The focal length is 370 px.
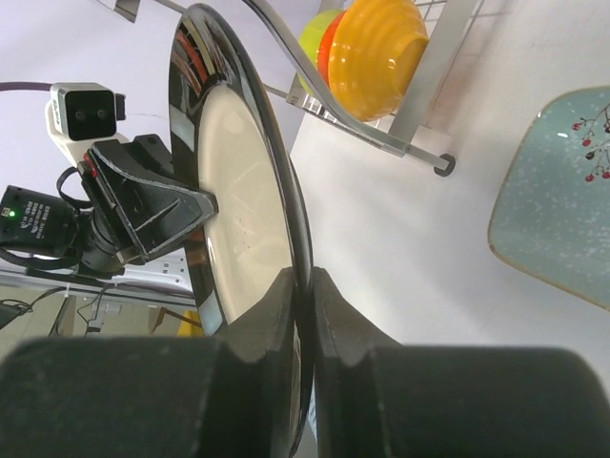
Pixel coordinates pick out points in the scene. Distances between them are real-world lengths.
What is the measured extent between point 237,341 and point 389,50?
12.95 inches

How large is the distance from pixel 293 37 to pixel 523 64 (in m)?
0.215

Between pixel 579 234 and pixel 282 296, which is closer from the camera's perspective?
pixel 282 296

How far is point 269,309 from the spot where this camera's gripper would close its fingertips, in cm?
5.3

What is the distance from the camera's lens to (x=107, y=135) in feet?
1.066

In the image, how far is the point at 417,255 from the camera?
1.316 ft

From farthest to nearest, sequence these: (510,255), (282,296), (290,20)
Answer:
(290,20), (510,255), (282,296)

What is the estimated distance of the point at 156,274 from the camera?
0.594 metres

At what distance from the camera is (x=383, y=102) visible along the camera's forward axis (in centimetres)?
36.4

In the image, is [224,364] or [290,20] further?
[290,20]

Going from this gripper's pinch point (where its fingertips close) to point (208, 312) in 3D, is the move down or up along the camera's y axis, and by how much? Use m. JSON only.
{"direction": "down", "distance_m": 0.042}

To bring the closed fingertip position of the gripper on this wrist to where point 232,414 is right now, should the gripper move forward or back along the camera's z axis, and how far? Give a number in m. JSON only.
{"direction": "back", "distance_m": 0.107}

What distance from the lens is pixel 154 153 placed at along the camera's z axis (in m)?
0.312

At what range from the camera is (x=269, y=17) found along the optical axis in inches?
10.88

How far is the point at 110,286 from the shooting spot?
0.867m

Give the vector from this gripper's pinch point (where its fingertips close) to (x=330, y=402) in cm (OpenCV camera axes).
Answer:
(0.5, 0.8, -9.3)

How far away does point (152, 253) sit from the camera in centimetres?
28.5

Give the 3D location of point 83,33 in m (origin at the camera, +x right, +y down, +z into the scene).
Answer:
(-0.408, -0.366, 0.675)

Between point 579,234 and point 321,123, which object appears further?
point 321,123

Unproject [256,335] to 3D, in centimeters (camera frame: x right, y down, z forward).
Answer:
(-1.1, 2.2, 8.0)

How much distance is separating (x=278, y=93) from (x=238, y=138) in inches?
25.37

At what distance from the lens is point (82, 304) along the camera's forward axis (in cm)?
87.0

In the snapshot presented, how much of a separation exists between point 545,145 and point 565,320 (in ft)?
0.426

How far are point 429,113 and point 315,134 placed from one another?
0.330 metres

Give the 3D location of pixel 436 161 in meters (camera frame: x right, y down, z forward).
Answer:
(0.133, -0.074, 0.381)

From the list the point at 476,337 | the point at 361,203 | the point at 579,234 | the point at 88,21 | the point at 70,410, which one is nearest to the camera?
the point at 70,410

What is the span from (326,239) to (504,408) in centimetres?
56.5
